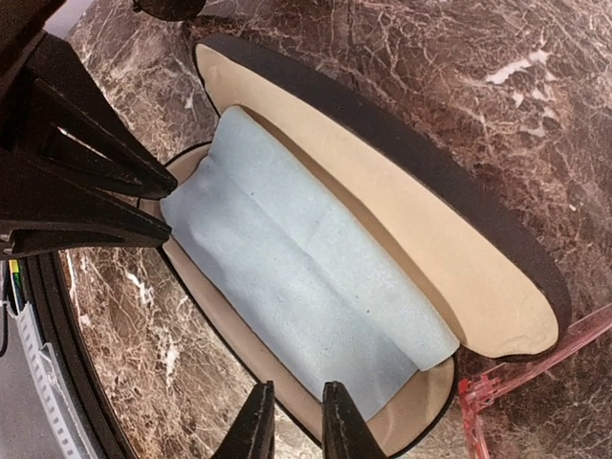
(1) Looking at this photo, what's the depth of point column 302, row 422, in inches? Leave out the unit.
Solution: 4.2
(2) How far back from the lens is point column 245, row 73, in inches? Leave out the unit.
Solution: 4.1
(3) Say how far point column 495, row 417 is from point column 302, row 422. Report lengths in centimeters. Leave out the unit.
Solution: 8.1
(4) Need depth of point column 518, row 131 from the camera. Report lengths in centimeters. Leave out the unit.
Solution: 11.4
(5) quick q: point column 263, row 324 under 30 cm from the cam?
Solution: Yes
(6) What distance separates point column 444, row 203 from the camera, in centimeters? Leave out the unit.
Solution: 7.8
